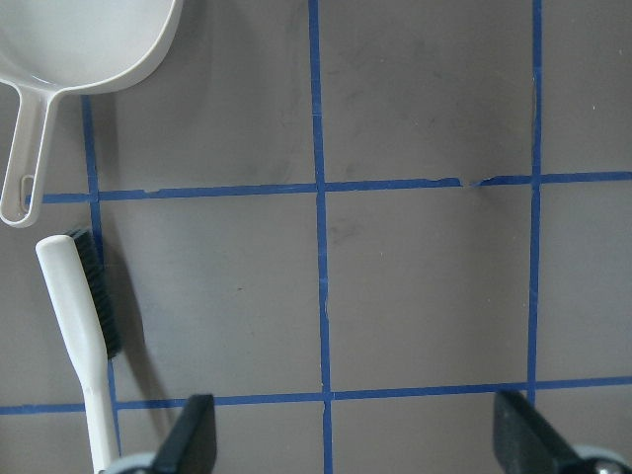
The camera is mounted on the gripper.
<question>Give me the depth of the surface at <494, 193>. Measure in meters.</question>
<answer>0.502 meters</answer>
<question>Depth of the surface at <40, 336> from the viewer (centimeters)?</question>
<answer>51.0 centimeters</answer>
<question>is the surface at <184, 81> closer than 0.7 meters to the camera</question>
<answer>yes</answer>
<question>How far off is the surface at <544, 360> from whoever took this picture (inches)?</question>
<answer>20.7 inches</answer>
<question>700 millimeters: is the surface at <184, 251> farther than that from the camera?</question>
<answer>no</answer>
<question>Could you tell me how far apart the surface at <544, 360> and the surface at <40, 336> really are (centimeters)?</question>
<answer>57.4 centimeters</answer>
